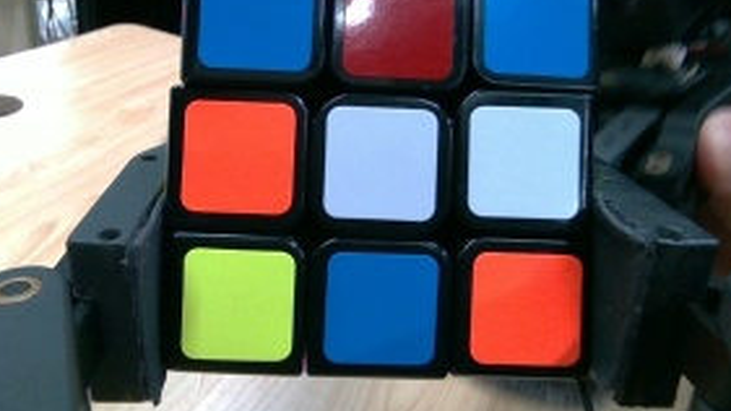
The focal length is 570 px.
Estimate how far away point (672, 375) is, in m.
0.07
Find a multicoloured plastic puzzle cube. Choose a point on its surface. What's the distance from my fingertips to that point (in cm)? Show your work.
Where the fingertips would meet: at (352, 203), depth ≈ 11.2 cm
Multicoloured plastic puzzle cube: at (375, 232), depth ≈ 8.3 cm
Ahead = object depth - fingertip depth = 8.3 - 11.2 = -2.9 cm
Right of the fingertips ≈ 0.1 cm
Down from the fingertips ≈ 0.3 cm
Total distance = sqrt(ahead^2 + right^2 + down^2) = sqrt((-2.9)^2 + 0.1^2 + 0.3^2) = 2.9 cm
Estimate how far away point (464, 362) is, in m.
0.08
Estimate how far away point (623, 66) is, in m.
0.17
